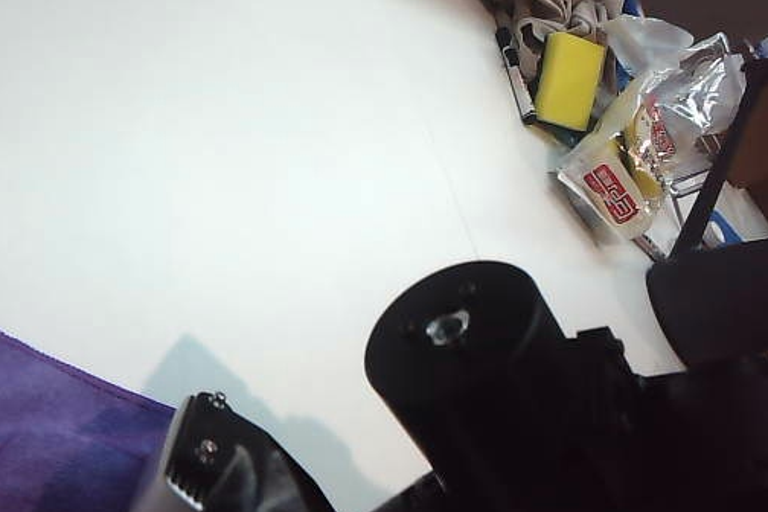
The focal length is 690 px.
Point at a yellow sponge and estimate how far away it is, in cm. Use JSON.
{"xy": [572, 60], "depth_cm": 81.8}
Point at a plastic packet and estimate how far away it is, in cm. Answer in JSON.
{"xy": [622, 166], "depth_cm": 76.0}
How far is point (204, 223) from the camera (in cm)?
41.2
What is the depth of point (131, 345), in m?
0.344
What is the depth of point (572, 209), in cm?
80.3
